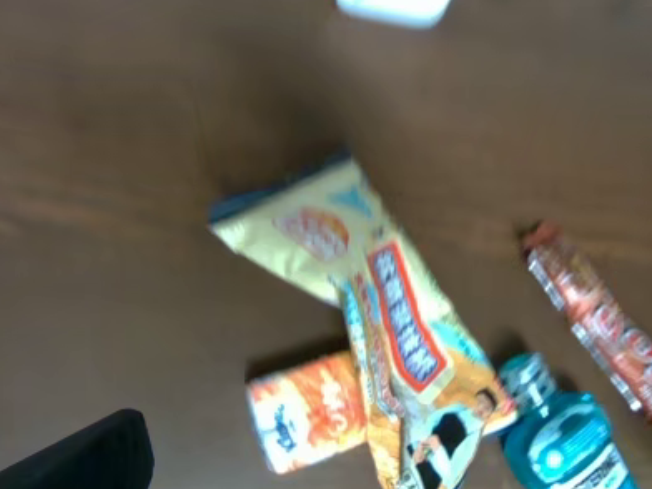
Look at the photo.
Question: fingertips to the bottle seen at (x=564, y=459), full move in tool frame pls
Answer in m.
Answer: In the tool frame, the offset from the fingertips to the bottle seen at (x=564, y=459) is 0.100 m right, 0.197 m down and 0.179 m forward.

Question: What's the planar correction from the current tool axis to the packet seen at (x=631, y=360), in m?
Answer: The alignment correction needed for the packet seen at (x=631, y=360) in the gripper's own frame is 0.165 m right and 0.175 m down.

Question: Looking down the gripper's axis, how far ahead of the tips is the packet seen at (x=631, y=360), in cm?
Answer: 25.2 cm ahead.

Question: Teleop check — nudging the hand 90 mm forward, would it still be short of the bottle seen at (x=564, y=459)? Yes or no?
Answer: Yes

